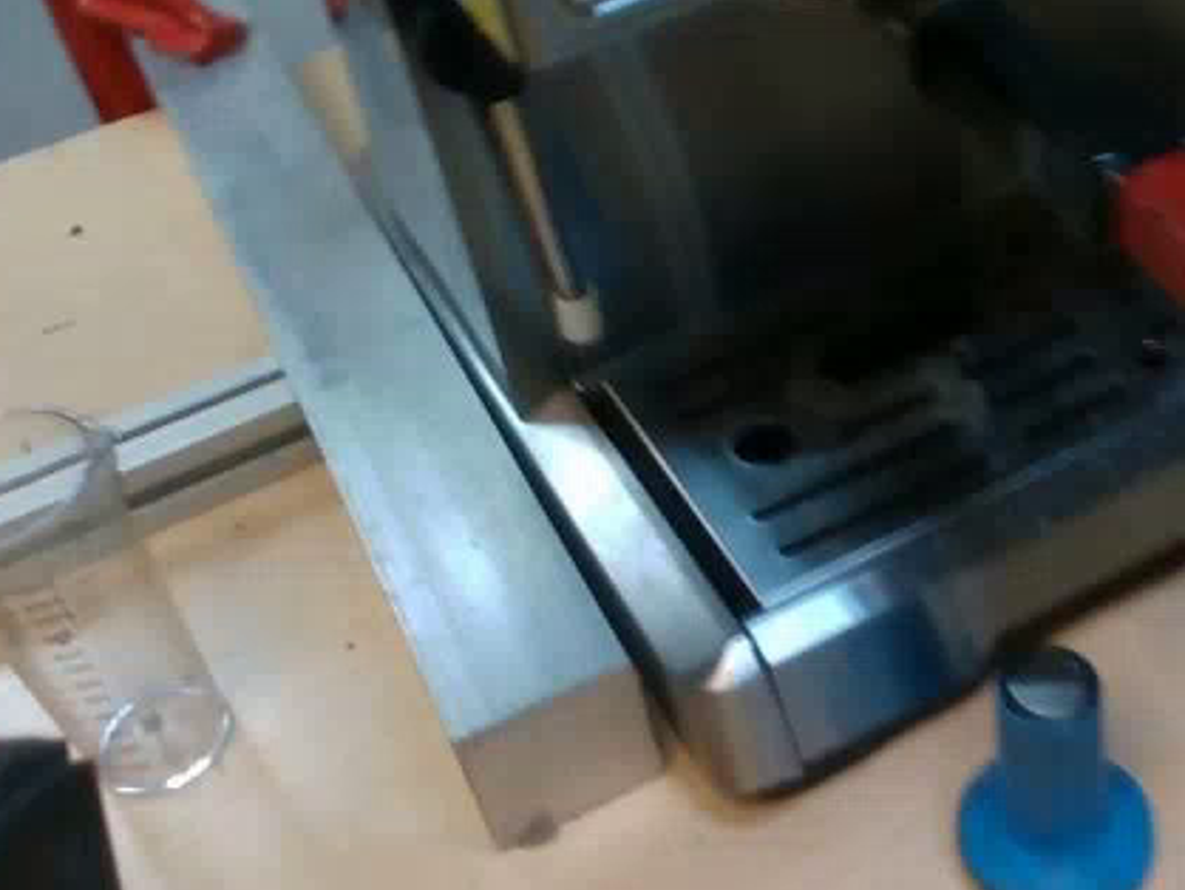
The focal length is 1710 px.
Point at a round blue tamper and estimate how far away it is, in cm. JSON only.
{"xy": [1056, 795], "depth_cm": 41.6}
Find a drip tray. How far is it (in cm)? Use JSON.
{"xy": [962, 432], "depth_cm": 49.1}
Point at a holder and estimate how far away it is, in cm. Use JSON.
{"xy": [1033, 92], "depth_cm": 36.0}
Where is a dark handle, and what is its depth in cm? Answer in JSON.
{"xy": [1075, 134], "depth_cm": 34.8}
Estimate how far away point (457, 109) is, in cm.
46.4
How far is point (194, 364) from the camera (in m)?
0.659
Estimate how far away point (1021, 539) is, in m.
0.465
